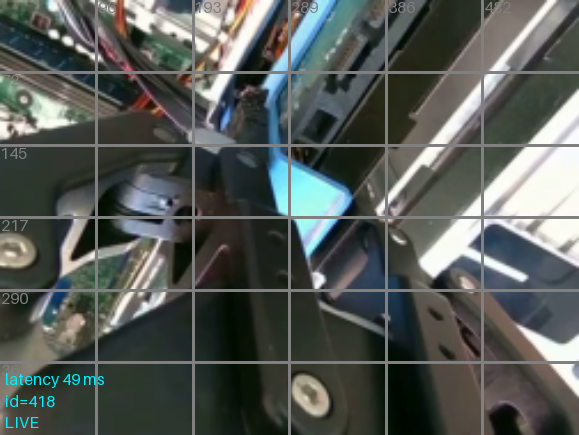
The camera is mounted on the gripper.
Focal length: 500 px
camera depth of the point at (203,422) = 6.1 centimeters
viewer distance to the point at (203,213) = 11.5 centimeters
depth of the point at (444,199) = 19.4 centimeters
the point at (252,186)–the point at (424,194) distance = 10.2 centimeters
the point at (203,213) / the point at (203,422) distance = 6.0 centimeters
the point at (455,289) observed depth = 11.7 centimeters
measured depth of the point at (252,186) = 11.0 centimeters
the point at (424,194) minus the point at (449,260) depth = -23.0 centimeters
